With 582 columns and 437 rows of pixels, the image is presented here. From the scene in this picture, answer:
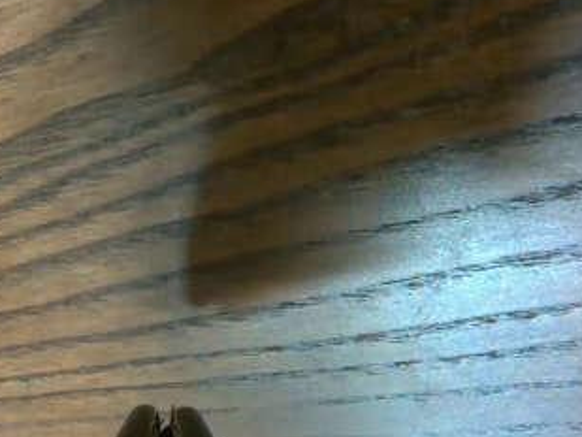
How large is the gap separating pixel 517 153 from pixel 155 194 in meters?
0.051

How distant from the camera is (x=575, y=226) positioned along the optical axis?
0.298ft

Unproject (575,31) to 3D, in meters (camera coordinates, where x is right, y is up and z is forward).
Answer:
(0.032, 0.022, 0.078)

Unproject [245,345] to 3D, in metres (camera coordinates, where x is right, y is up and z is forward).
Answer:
(-0.008, -0.023, 0.111)

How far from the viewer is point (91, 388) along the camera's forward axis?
124mm

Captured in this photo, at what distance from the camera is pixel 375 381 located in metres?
0.111

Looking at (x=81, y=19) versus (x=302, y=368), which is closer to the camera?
(x=81, y=19)

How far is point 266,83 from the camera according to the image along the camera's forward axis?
8.5 cm

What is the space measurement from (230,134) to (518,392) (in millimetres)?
63

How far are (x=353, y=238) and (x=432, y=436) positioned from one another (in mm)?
43

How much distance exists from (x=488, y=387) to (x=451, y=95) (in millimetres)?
51

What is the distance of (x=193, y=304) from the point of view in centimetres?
10.7

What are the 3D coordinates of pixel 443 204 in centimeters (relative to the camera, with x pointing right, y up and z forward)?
(2.0, 0.2, 9.1)

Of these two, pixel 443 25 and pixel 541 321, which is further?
pixel 541 321

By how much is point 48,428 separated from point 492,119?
113 millimetres

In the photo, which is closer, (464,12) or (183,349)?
(464,12)

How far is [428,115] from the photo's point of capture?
0.085 meters

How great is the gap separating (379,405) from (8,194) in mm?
76

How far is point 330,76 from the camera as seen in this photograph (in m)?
0.083

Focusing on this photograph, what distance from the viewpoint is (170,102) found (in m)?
0.088

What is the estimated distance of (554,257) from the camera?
9.4 centimetres
